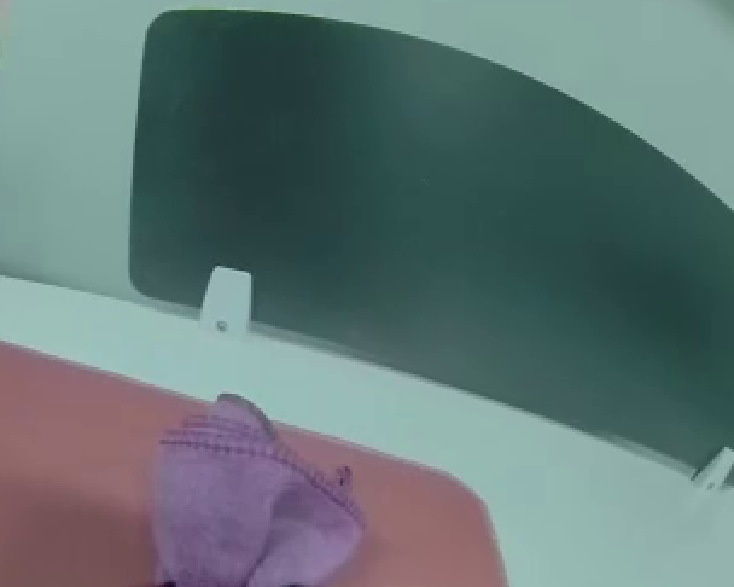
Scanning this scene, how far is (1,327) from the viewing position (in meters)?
0.19

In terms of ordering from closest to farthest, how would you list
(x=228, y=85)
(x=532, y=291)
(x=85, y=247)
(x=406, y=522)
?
(x=406, y=522), (x=228, y=85), (x=532, y=291), (x=85, y=247)

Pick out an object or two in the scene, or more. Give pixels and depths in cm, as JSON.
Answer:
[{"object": "cloth", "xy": [245, 547], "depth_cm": 7.7}]

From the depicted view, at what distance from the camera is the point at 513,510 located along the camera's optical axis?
0.20m

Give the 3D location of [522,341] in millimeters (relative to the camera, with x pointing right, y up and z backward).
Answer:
(132, -36, -320)

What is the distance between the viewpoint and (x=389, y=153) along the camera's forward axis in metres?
0.27

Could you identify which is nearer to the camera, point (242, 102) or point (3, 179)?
point (242, 102)

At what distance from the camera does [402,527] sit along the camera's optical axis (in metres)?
0.16

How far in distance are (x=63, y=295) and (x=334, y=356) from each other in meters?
0.27

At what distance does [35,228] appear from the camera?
50.3cm

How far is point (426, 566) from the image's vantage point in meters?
0.14

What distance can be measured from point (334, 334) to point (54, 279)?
587 millimetres

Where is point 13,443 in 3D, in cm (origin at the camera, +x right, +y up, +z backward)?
(-16.3, -6.2, -10.7)

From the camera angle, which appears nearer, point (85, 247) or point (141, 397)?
point (141, 397)

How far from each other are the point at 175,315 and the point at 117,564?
0.25m

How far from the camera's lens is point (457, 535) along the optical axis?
0.16 metres

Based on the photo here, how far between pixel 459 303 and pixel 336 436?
0.15 m

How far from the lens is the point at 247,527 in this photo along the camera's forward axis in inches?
3.12
